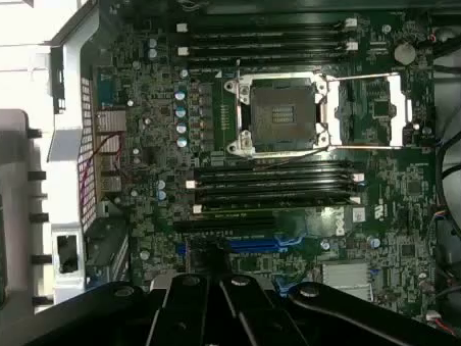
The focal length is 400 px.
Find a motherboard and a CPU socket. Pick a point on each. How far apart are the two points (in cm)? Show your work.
Motherboard: at (273, 135), depth ≈ 36.1 cm
CPU socket: at (287, 111), depth ≈ 36.0 cm
Difference across the image ≈ 2.4 cm
Depth difference = 36.1 - 36.0 = 0.1 cm
Total distance = √(difference across the image² + depth difference²) = √(2.4² + 0.1²) = 2.4 cm
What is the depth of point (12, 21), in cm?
37.3
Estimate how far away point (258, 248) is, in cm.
36.2
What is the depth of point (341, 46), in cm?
35.5
